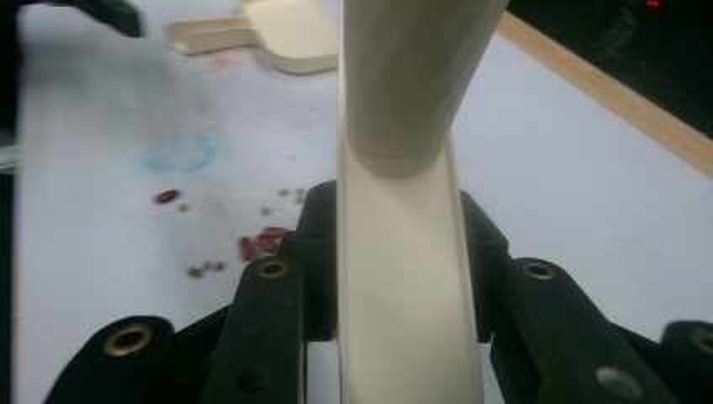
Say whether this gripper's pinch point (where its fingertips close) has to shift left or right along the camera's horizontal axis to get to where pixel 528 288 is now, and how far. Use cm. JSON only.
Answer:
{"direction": "right", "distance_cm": 2.3}

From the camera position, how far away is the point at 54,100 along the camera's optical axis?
1.010 ft

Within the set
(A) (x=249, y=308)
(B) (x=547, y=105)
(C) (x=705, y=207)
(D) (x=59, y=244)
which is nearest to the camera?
(A) (x=249, y=308)

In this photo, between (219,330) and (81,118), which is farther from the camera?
(81,118)

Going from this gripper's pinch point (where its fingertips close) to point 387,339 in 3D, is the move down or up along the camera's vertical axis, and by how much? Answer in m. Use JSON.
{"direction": "down", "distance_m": 0.020}

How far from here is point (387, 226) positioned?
0.08 m

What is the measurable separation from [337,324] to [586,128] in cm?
35.9

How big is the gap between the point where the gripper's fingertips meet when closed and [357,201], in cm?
2.8

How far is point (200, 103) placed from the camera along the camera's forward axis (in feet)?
1.04

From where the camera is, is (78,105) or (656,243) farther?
(78,105)

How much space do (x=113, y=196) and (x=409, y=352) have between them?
0.26 meters

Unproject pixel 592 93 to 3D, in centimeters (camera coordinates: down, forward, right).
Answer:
(-12.1, 40.7, 26.5)

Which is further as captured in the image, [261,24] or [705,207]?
[261,24]

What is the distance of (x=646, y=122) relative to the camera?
38.2 centimetres

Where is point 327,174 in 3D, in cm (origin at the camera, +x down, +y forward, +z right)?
(-2.1, 27.8, -2.2)

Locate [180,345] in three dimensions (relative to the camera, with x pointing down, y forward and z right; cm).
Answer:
(2.5, 6.2, -3.0)

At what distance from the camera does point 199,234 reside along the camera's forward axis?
23.6 cm

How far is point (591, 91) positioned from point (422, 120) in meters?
0.43

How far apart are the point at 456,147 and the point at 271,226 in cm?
16.9

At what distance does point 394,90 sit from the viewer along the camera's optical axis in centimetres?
7.2

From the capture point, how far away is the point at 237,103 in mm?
323

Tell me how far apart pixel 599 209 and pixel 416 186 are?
0.26 metres

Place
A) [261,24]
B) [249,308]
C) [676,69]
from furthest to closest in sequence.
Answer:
[676,69] > [261,24] > [249,308]

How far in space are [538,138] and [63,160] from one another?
38.6 centimetres

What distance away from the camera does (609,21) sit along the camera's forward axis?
4.965 feet

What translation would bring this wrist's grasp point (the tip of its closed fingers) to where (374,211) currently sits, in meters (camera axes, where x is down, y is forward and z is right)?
(-0.004, -0.027, -0.005)

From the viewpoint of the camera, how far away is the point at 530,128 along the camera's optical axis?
33.6 cm
